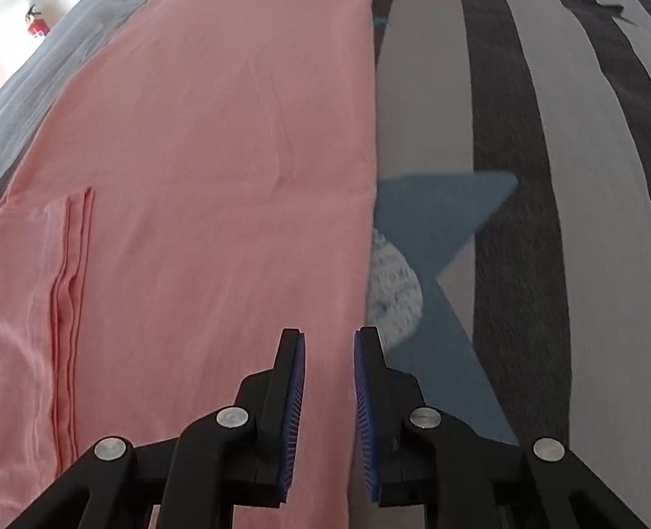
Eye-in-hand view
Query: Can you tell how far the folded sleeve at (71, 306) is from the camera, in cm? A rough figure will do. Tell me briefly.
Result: In this image, the depth of the folded sleeve at (71, 306) is roughly 18 cm.
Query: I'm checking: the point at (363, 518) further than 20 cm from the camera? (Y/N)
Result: N
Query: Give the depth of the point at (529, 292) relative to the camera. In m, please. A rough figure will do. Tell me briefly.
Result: The point at (529, 292) is at a depth of 0.15 m.
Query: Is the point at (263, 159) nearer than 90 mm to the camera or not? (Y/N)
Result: N
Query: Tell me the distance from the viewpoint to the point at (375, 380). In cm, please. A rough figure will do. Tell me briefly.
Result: The depth of the point at (375, 380) is 9 cm.
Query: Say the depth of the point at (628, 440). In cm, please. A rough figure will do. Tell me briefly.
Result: The camera is separated from the point at (628, 440) by 11 cm.
